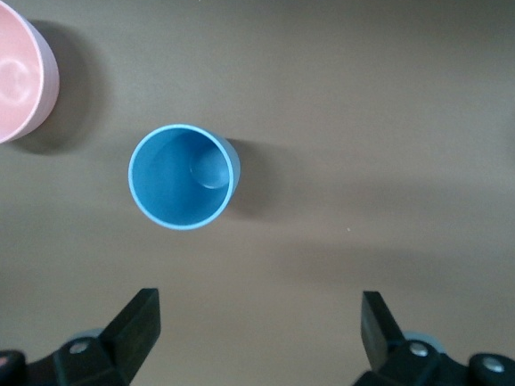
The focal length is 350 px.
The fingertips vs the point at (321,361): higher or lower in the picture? higher
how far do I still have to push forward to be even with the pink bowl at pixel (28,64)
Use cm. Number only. 19.2
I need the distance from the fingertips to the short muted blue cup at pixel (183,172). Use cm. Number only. 21.1
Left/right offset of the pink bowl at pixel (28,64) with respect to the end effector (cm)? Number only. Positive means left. 24.1
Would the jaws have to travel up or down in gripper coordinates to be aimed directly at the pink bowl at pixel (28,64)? up
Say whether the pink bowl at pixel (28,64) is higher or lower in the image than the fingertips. higher
